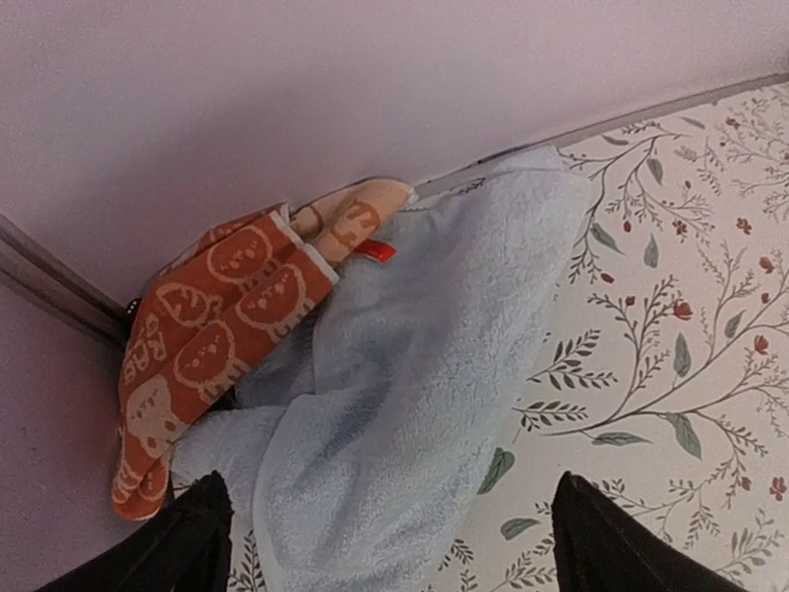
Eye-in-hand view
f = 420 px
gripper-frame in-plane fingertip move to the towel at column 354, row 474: 1.9 centimeters to the left, 8.3 centimeters down.
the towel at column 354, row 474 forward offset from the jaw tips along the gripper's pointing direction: 7.7 centimeters.
